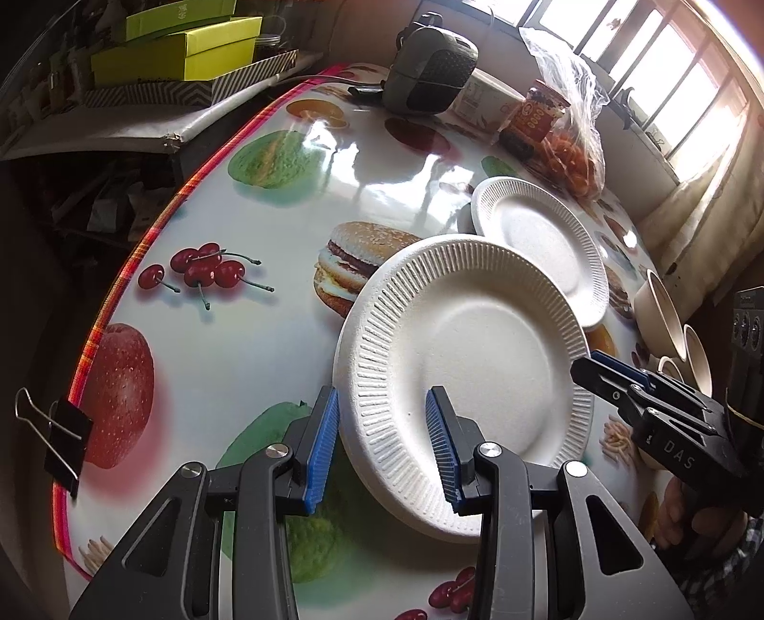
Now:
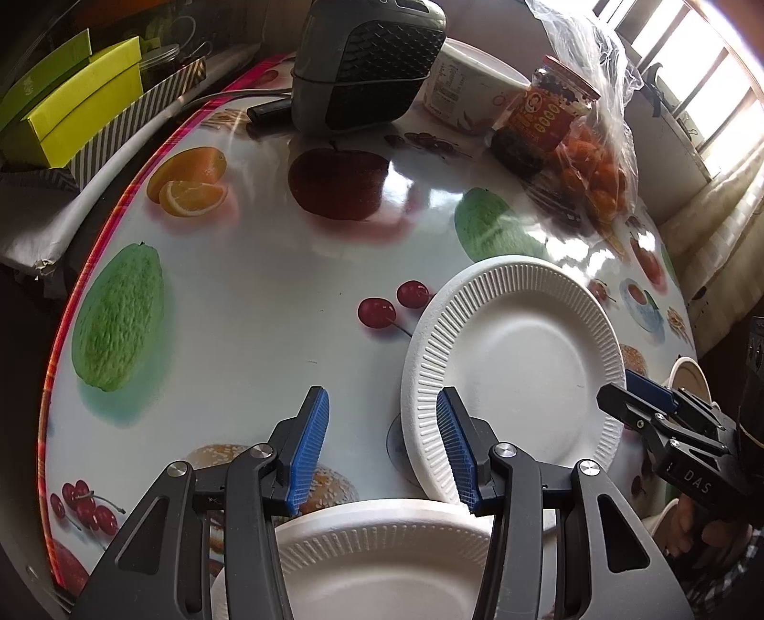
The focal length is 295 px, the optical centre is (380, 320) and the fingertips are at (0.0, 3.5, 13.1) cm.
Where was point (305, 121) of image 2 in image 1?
[390, 101]
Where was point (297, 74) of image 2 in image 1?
[395, 69]
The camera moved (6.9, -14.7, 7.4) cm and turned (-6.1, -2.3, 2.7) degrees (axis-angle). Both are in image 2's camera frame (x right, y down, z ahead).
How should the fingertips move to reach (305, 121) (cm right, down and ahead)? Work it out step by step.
In image 1: (390, 101)
Lens distortion: too large to triangulate
Depth by eye ≈ 17.8 cm
Right of the camera ≈ -5.6 cm
Down from the camera ≈ -14.8 cm
From the fingertips = (right, down, depth) − fingertips = (-5.6, -14.8, 17.8) − (0.0, 3.5, 13.1) = (-5.6, -18.3, 4.7) cm
Between the fingers? no
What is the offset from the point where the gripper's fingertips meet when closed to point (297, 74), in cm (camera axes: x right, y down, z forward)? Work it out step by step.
In image 1: (395, 69)
Lens distortion: too large to triangulate
Depth by eye ≈ 14.0 cm
Right of the camera ≈ -5.5 cm
Down from the camera ≈ -16.5 cm
From the fingertips = (right, down, depth) − fingertips = (-5.5, -16.5, 14.0) − (0.0, 3.5, 13.1) = (-5.5, -20.0, 0.9) cm
Between the fingers? no
